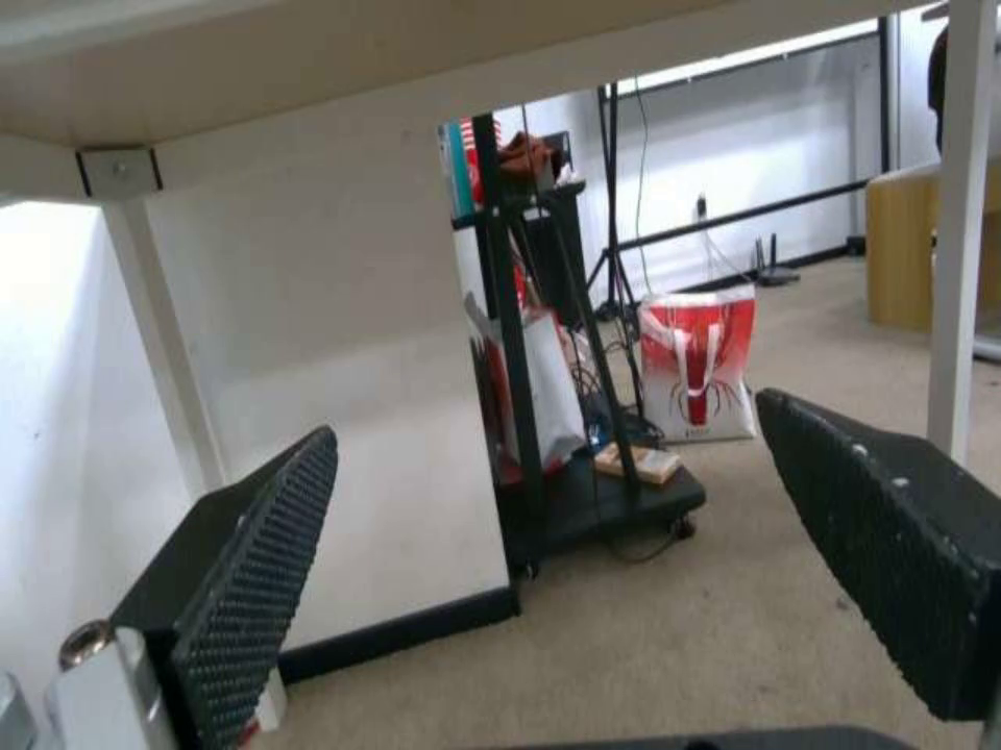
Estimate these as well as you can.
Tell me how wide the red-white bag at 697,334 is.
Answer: 0.9 ft
